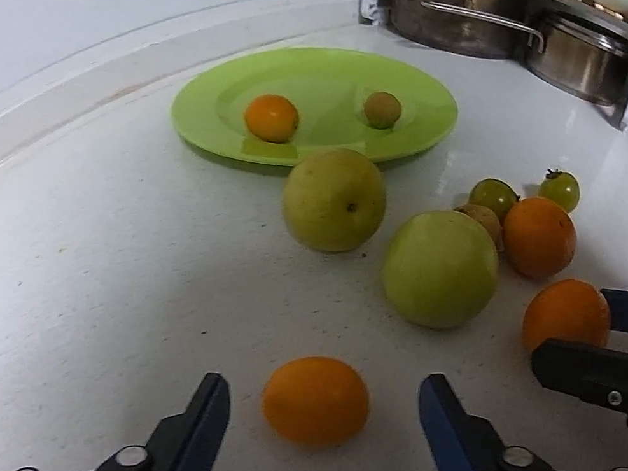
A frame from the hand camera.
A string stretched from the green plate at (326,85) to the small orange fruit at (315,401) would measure 29.2 centimeters.
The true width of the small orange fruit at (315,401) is 3.5 centimeters.
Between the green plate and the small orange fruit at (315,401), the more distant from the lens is the green plate.
